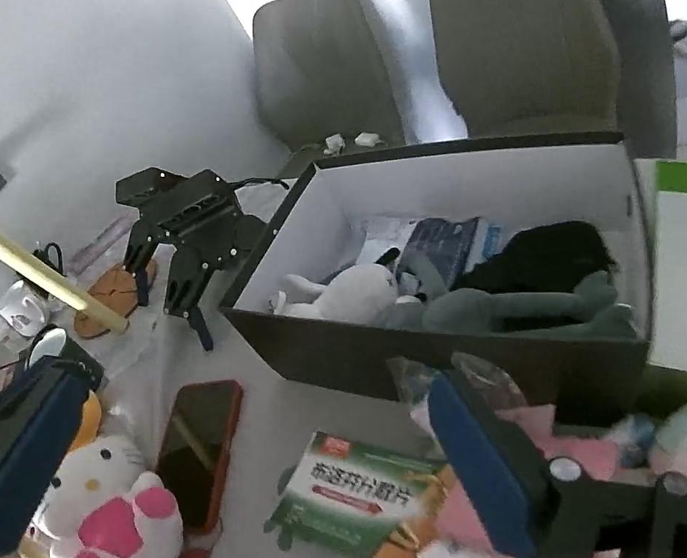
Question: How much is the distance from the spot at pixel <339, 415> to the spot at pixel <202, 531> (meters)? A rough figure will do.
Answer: 0.16

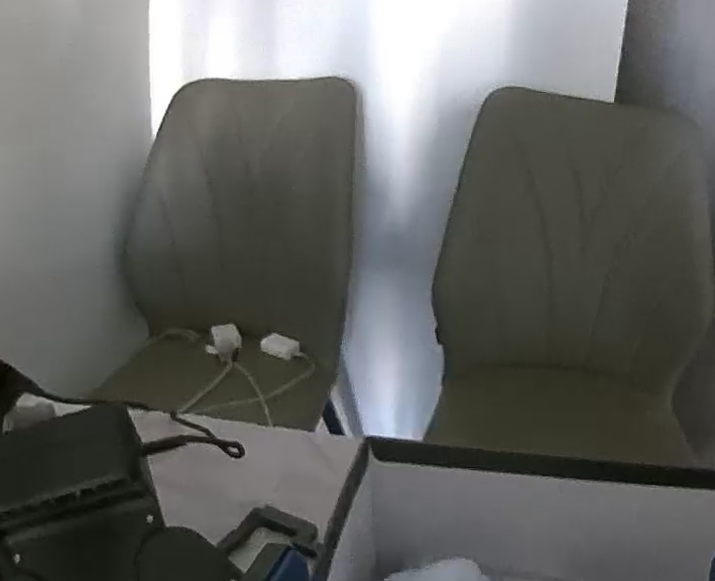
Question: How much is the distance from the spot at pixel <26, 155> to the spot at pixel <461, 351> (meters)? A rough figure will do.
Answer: 0.74

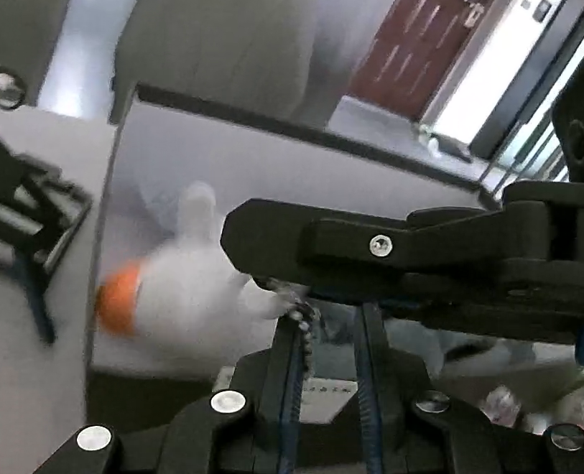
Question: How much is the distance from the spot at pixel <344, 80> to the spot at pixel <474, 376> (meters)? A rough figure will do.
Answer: 1.13

